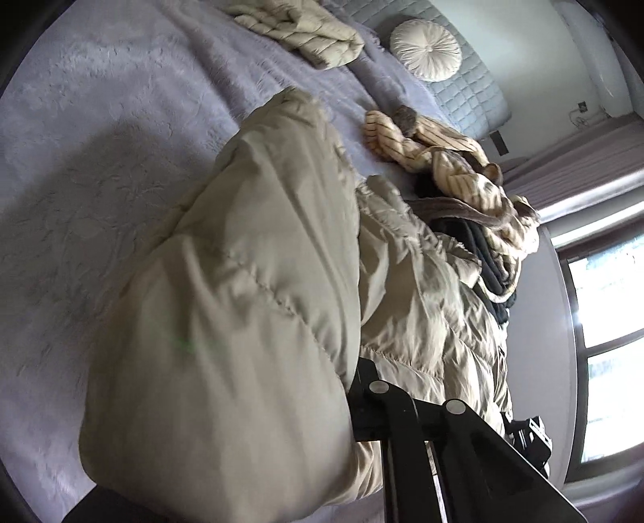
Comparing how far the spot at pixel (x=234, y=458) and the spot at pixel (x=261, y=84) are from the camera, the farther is the spot at pixel (x=261, y=84).
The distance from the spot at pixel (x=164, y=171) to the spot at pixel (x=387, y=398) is 23 cm.
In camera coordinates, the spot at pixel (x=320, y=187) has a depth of 10 cm.
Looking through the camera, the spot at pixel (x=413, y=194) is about 46 cm away.
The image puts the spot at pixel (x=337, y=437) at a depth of 6 cm.
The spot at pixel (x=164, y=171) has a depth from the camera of 18 cm.
